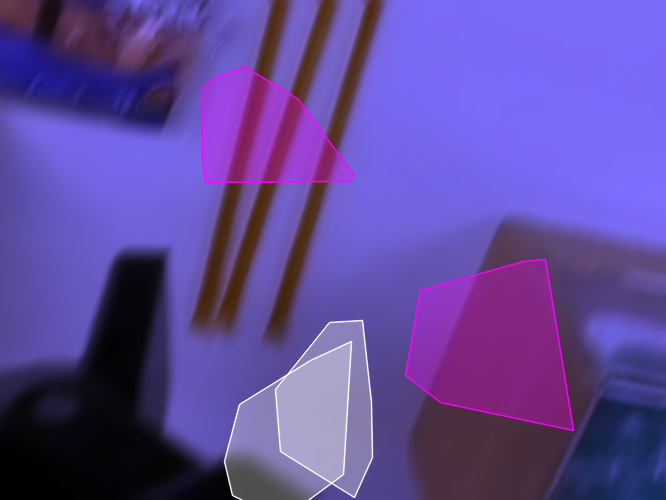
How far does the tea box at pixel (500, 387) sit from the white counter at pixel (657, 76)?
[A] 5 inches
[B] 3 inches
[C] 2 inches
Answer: A
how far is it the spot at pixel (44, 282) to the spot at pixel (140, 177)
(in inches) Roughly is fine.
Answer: 2 inches
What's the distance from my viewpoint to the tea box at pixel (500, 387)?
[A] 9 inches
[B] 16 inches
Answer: B
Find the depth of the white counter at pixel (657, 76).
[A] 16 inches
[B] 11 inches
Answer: A
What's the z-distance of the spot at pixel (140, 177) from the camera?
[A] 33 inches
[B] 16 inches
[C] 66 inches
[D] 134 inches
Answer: B
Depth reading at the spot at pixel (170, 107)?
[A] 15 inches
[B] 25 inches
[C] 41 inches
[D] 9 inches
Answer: A
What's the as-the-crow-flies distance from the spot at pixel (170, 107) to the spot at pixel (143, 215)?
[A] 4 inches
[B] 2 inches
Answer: B
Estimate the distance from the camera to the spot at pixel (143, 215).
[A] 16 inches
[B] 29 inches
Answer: A
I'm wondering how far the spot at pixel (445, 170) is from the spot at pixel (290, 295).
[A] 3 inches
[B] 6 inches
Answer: A
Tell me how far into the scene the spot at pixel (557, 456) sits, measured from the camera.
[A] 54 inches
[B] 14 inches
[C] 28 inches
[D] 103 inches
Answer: B
